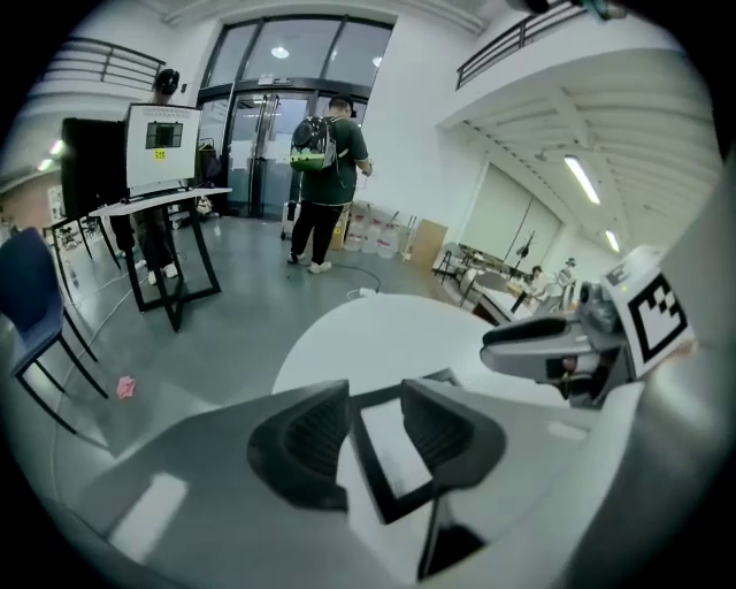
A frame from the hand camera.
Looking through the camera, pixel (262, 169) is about 8.1 feet away.
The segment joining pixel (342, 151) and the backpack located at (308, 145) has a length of 0.9 feet.
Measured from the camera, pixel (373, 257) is 8.6 feet away.
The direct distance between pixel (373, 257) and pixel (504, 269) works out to 12.5 feet.
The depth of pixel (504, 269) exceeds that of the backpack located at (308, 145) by 10.1 feet.
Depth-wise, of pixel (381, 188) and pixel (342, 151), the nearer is pixel (342, 151).
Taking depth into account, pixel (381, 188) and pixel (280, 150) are 6.5 feet apart.
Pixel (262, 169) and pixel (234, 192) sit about 2.5 feet from each other.
